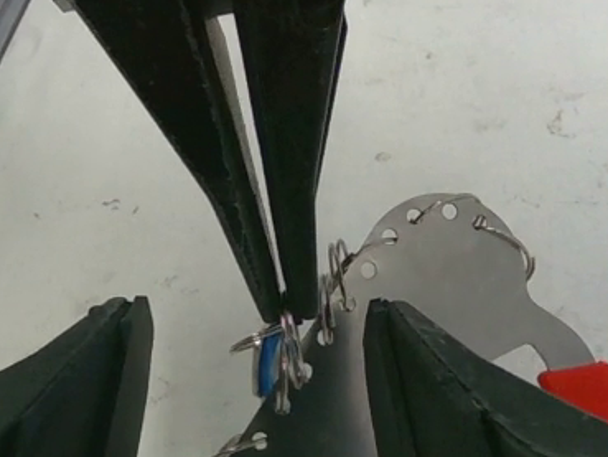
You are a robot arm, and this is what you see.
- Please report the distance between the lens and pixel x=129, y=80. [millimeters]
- 125 millimeters
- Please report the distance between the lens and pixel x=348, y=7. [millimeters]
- 420 millimeters
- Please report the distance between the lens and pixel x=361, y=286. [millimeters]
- 186 millimeters
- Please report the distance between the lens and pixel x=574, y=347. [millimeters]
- 186 millimeters
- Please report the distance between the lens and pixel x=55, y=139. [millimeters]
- 390 millimeters
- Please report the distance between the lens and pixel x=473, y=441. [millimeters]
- 84 millimeters
